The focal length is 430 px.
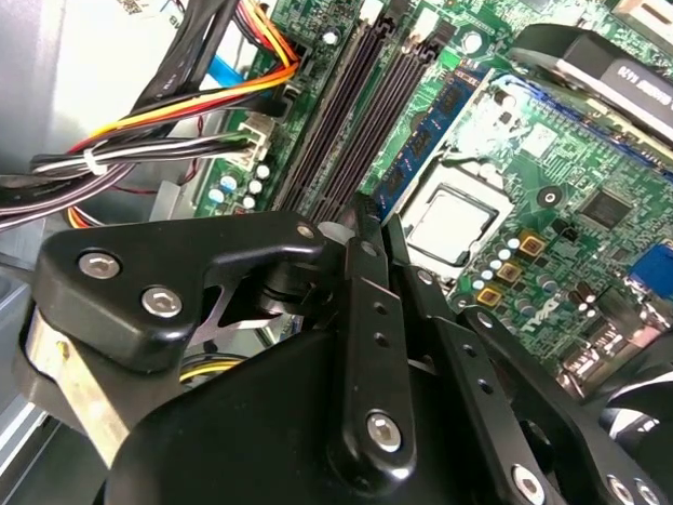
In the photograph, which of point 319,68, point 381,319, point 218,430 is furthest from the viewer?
point 319,68

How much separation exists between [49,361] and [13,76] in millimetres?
201

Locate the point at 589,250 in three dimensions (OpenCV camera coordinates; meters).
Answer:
(0.136, -0.001, 0.228)

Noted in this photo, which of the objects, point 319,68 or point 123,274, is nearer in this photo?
point 123,274

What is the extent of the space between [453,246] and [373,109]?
0.266 feet

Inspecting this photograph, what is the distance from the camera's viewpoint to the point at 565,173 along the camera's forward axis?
0.679ft

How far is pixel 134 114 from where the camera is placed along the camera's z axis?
14.8 cm

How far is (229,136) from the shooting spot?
0.559 feet

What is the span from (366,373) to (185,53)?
112mm

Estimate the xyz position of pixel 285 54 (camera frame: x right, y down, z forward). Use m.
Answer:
(-0.019, -0.072, 0.155)

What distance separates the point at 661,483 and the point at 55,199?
0.259 metres

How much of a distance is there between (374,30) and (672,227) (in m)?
0.184

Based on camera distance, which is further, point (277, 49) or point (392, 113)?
point (392, 113)

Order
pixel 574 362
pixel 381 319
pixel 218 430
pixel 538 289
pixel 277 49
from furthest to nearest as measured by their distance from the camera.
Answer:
pixel 574 362 → pixel 538 289 → pixel 277 49 → pixel 381 319 → pixel 218 430

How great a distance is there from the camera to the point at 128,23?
7.71 inches

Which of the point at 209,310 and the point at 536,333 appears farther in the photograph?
the point at 536,333

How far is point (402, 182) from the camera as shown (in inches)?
6.27

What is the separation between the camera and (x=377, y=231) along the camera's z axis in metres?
0.145

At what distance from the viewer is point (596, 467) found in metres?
0.082

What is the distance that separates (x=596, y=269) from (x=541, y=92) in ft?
0.374

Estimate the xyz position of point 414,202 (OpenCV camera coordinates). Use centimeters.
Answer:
(3.8, -2.5, 21.2)

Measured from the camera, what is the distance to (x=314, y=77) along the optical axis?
0.187 meters

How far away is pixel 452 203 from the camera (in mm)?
211
